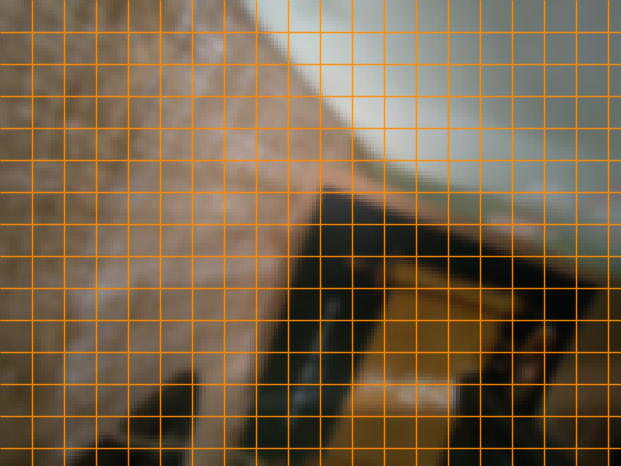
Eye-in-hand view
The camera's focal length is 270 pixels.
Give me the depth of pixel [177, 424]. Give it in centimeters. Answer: 8.2
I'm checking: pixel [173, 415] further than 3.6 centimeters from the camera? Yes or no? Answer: yes
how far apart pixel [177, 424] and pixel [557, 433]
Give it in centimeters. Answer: 17.4
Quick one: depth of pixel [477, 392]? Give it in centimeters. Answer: 8.1
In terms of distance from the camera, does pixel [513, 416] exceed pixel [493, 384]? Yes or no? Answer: no
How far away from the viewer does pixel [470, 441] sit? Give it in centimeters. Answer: 8.4
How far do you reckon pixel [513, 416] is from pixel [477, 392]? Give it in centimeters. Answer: 1.2
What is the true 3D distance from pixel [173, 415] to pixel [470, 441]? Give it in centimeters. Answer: 9.4
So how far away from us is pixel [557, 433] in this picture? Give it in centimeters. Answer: 12.5
